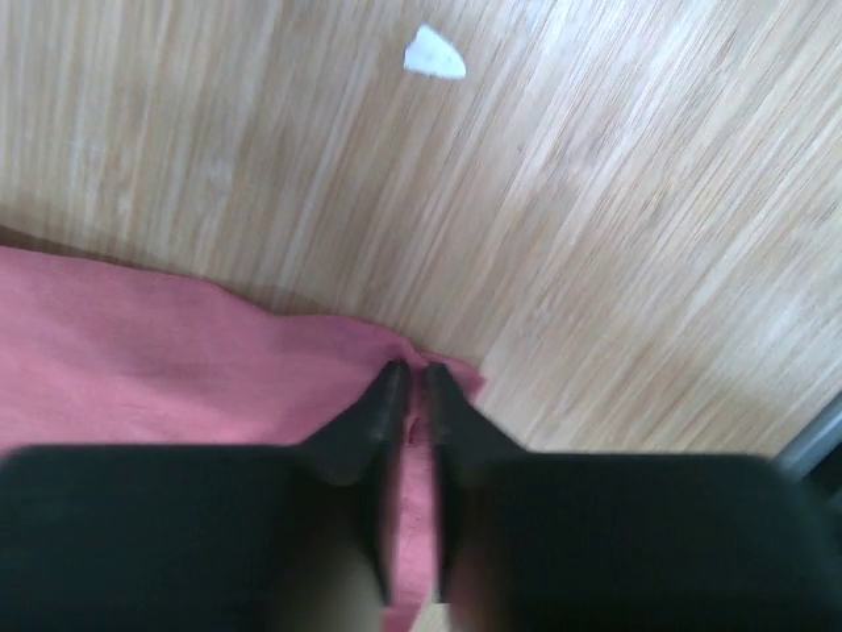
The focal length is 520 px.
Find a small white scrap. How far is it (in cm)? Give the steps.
Pixel: (430, 55)
Edges: (409, 46), (463, 58)
Size in the image = sqrt((463 - 409)^2 + (58 - 46)^2) = 55 px
Actual size ≈ 1.2 cm
Depth = focal length * actual size / size in the image = 520 * 1.2 / 55 = 11.3 cm
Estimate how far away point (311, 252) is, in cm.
13.5
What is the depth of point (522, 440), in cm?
16.4
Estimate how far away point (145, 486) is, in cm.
3.4
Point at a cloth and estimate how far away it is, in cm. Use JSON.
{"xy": [119, 354], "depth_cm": 14.1}
